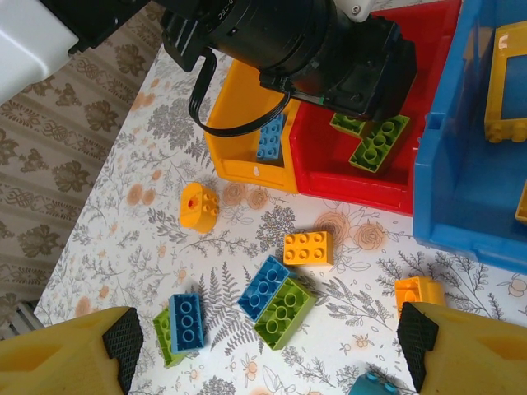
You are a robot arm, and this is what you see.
> Which way, left or right, should you tell someone standing in front of the camera and facing it to turn so the blue brick at [184, 304] is straight ahead?
right
> If this photo were rotated 90 degrees counterclockwise, would the small green brick at [291, 304] be below or above the blue brick at [184, 304]?
above
> Suppose the image were accidentally flipped left-to-right. On which side of centre would the blue bin at [471, 178] then be, left or right?
left
